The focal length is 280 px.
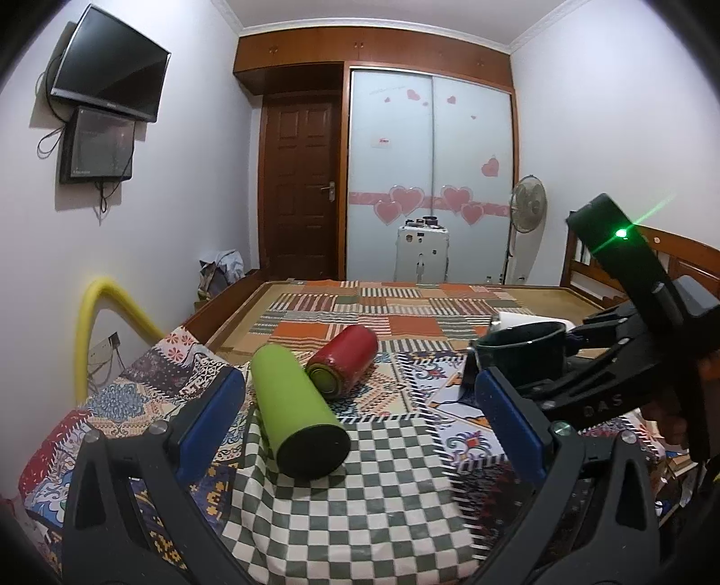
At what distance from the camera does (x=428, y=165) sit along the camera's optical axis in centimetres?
207.2

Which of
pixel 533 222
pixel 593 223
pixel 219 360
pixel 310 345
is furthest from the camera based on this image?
pixel 533 222

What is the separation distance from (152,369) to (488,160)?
2.58 meters

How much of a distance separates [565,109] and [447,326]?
1838 millimetres

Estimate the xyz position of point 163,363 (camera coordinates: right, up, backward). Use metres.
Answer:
(-0.448, -0.167, -0.498)

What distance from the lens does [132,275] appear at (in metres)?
1.03

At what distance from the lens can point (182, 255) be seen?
4.929 ft

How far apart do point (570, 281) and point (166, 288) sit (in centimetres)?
257.2

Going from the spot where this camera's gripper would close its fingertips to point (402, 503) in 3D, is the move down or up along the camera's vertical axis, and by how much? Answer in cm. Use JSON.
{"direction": "down", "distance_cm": 13.8}

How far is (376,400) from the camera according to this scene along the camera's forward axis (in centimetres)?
31.5

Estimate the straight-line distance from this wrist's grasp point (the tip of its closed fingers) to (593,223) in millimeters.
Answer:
129

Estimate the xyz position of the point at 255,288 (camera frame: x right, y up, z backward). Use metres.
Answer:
(-0.515, 0.009, -1.292)

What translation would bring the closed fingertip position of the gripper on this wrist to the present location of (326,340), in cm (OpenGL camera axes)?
(-10.8, -12.5, -72.6)

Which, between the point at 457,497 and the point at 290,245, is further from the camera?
the point at 290,245

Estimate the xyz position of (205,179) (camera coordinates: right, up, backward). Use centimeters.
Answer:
(-115.1, 82.5, -171.1)

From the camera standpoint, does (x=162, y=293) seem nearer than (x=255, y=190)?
Yes

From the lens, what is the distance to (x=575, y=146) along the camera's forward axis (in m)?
1.25

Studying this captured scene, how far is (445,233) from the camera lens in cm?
184.3

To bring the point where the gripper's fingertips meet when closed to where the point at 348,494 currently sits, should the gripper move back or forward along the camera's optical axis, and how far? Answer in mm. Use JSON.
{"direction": "forward", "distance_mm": 53}

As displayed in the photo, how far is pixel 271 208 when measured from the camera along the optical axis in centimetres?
272.7

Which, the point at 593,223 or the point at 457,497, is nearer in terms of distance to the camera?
the point at 593,223

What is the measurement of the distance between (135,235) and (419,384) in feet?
4.71

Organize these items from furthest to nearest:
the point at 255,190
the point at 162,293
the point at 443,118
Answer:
the point at 255,190 → the point at 443,118 → the point at 162,293

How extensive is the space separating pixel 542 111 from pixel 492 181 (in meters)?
0.82

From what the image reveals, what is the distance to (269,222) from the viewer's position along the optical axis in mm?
2772

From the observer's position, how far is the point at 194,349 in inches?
23.23

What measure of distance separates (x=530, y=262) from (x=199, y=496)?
2465mm
